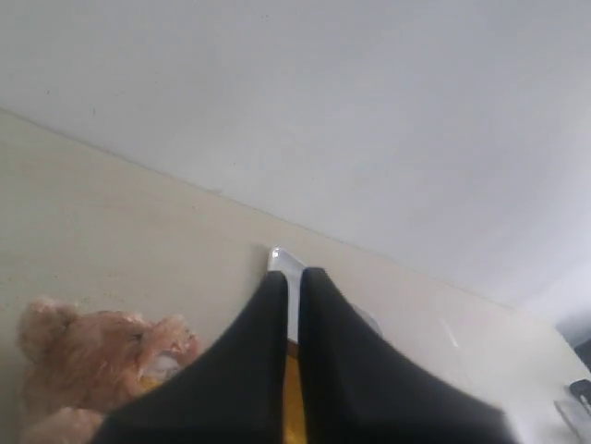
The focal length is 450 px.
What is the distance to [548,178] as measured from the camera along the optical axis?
94.3 centimetres

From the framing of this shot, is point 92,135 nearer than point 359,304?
Yes

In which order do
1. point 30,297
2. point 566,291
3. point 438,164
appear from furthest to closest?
1. point 566,291
2. point 438,164
3. point 30,297

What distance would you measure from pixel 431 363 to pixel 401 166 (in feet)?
1.326

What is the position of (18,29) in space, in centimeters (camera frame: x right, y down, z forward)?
(-27.9, -17.4, 46.4)

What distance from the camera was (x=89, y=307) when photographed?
440 millimetres

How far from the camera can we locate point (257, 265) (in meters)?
0.696

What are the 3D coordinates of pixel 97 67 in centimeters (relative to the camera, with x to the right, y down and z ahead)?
(-22.1, -15.1, 51.7)

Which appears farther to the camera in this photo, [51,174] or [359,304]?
[359,304]

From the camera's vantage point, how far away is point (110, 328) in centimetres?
33.9

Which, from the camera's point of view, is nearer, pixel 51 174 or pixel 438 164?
pixel 51 174

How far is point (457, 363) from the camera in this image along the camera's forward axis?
992 mm

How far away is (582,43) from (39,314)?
0.768m

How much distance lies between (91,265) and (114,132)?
0.639 ft

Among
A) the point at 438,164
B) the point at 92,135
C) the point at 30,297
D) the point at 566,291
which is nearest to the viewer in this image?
the point at 30,297

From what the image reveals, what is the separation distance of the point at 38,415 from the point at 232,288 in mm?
310

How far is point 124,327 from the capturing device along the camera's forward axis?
343 millimetres

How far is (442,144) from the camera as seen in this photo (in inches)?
30.69

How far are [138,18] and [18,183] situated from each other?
213 millimetres

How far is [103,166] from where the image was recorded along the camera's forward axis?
0.595 m

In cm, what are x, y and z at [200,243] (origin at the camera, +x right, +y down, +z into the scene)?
(-12.9, 5.9, 63.3)

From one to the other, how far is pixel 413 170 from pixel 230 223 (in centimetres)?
34.1

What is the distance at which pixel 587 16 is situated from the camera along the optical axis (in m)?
0.635
